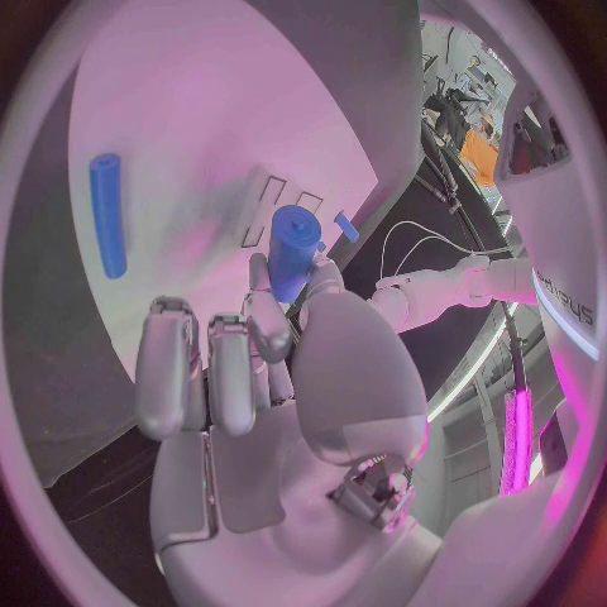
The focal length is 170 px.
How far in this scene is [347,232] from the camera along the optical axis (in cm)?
23.7

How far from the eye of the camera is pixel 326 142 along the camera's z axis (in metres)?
0.125

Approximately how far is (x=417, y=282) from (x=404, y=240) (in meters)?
0.350

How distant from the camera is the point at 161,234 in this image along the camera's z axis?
8.2cm

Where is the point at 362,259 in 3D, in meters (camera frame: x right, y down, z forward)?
(0.293, -0.154, 0.724)

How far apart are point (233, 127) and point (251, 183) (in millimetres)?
39

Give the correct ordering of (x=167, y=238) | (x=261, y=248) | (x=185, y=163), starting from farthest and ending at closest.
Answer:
(x=261, y=248), (x=167, y=238), (x=185, y=163)

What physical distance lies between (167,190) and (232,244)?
2.85 inches

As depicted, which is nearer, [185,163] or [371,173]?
[185,163]

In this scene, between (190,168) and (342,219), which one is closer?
(190,168)

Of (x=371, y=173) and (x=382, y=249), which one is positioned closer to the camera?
(x=371, y=173)

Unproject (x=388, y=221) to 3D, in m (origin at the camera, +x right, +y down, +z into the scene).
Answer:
(0.388, -0.274, 0.629)

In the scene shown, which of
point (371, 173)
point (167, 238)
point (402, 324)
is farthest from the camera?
point (402, 324)

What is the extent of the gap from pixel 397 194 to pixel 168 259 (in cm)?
65.9

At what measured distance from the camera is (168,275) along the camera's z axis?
107 mm

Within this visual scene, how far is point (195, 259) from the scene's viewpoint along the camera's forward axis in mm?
119

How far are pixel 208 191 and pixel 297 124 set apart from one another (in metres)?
0.072

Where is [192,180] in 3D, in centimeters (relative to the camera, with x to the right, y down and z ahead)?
(-5.9, -5.5, 7.6)

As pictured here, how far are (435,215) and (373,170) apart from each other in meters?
0.533

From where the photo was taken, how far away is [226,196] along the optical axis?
0.101 m

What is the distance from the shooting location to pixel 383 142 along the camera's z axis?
0.607ft

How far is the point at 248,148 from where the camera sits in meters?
0.087

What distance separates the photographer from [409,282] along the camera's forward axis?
0.356 metres
